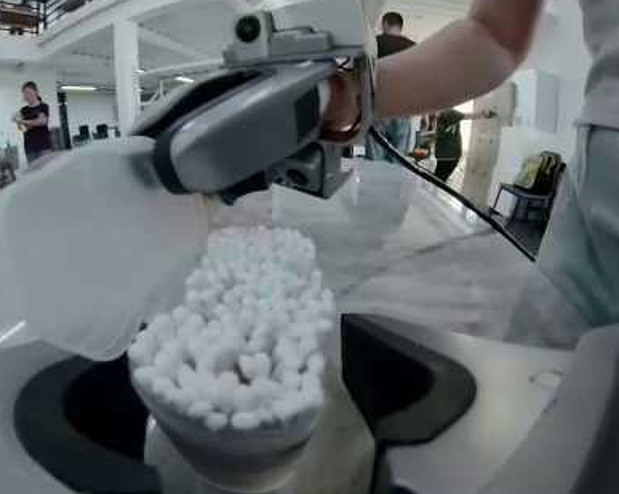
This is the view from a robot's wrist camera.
How far away does the point at (x=199, y=40) sit from the point where this was shot?
=> 10.7 ft
am i right that the point at (x=48, y=141) is further from camera than the point at (x=200, y=21)
=> no
Which is the more faraway one, the point at (x=88, y=77) or the point at (x=147, y=42)?
=> the point at (x=88, y=77)
